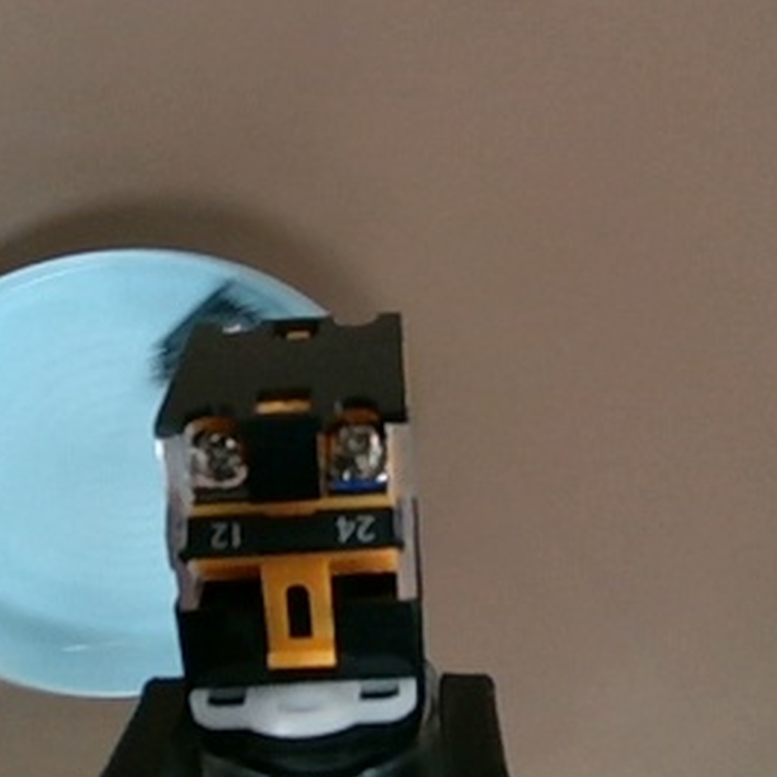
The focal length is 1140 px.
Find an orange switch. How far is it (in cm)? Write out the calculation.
Location: (288, 523)
Opposite edges: (175, 596), (418, 576)
Span in the image = sqrt((418 - 175)^2 + (596 - 576)^2) = 244 px
Actual span ≈ 2.8 cm
Depth = focal length * actual span / span in the image = 1140 * 2.8 / 244 = 13.1 cm
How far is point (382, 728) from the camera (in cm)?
13.5
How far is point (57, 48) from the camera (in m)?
0.346
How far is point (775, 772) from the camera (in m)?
0.561
